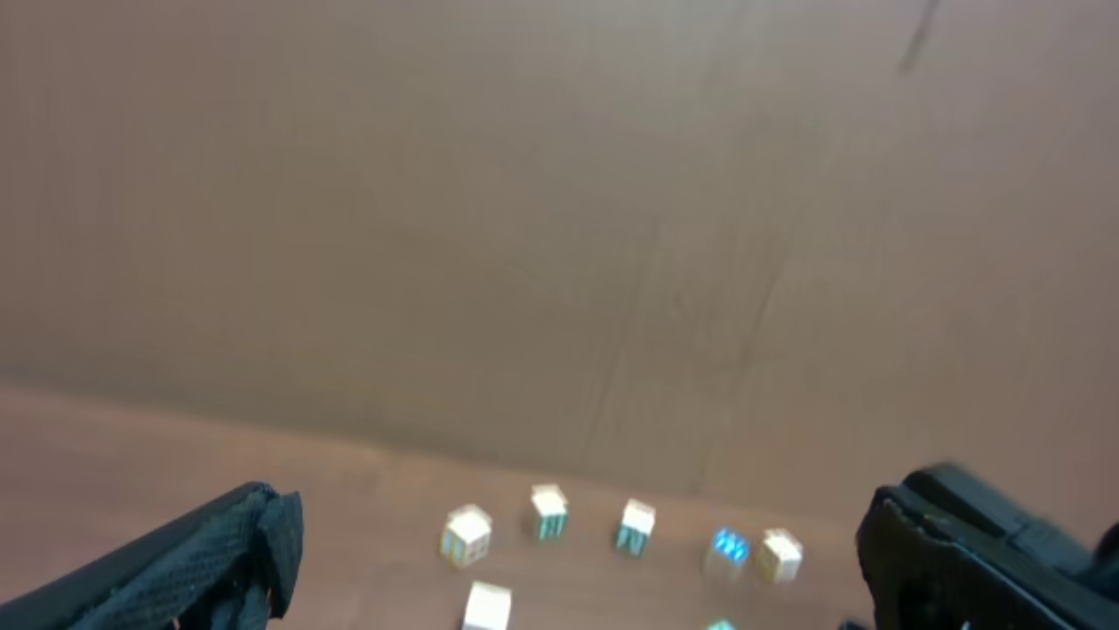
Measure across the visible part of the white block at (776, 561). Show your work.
Actual size ≈ 5.1 cm
Edge pixels: (769, 580), (788, 533)
Size in pixels = √((788 − 769)² + (580 − 533)²) = 51 px
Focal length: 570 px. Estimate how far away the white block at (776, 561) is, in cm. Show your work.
Depth = focal length × actual size ÷ size in pixels = 570 × 5.1 ÷ 51 = 57.0 cm
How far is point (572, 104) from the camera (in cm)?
53.9
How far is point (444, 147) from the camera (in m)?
0.546
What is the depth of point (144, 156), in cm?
53.5
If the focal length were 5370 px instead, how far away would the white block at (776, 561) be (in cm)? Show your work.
Depth = focal length × actual size ÷ size in pixels = 5370 × 5.1 ÷ 51 = 537.0 cm
